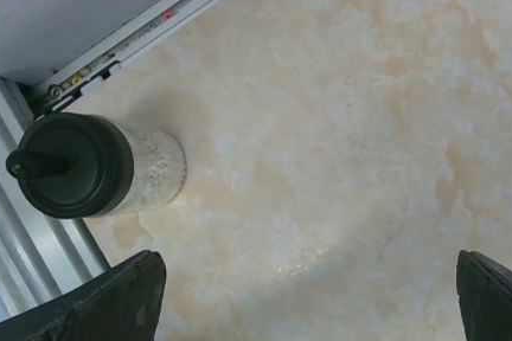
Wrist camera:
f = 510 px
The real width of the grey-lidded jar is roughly 57 millimetres.
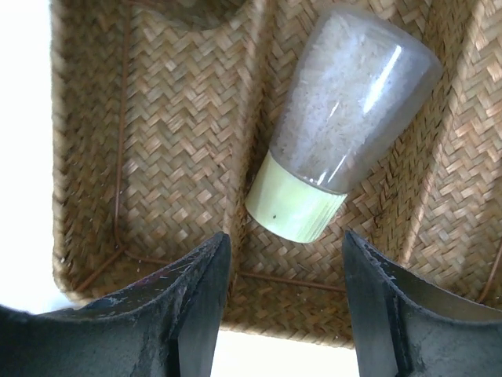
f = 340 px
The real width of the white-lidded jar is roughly 53 millimetres.
